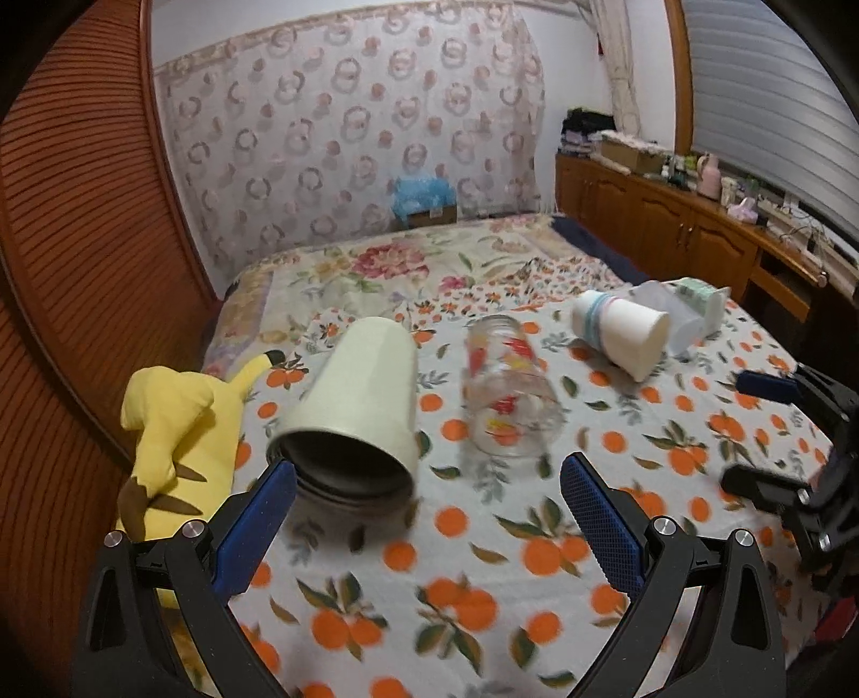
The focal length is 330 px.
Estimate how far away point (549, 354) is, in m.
0.310
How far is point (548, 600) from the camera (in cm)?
15.1
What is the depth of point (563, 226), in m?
1.275
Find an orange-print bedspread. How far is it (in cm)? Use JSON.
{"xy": [475, 590], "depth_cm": 16.3}
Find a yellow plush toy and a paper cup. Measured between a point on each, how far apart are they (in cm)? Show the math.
Yellow plush toy: pixel (186, 417), depth: about 36.4 cm
Paper cup: pixel (353, 471), depth: about 22.5 cm
Offset in the image plane: about 28.2 cm
Depth offset = 36.4 - 22.5 = 13.9 cm
Total distance = sqrt(offset in the image plane^2 + depth offset^2) = sqrt(28.2^2 + 13.9^2) = 31.4 cm
